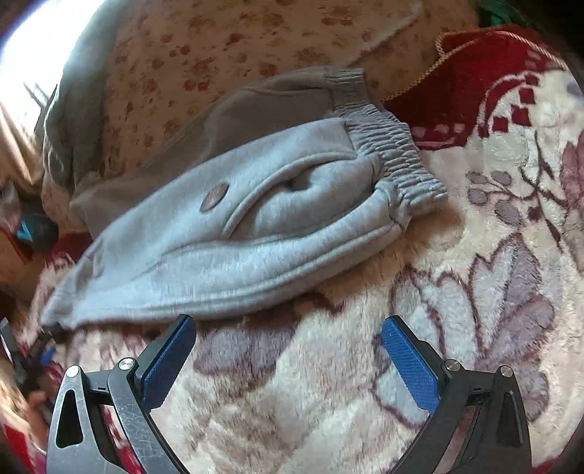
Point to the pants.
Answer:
[256, 226]
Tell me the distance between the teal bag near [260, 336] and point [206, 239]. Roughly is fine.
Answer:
This image doesn't seem to have a teal bag in it.
